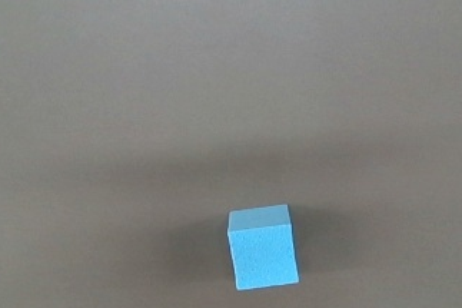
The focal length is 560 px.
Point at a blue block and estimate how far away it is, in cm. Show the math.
Pixel: (259, 232)
Edges: (230, 252), (292, 242)
Span in the image = sqrt((292 - 230)**2 + (252 - 242)**2) = 63 px
True span ~ 5.8 cm
Distance from the camera = focal length * true span / span in the image = 560 * 5.8 / 63 = 51.6 cm
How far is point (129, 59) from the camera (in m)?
0.534
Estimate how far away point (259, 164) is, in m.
0.559
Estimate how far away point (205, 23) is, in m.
0.527
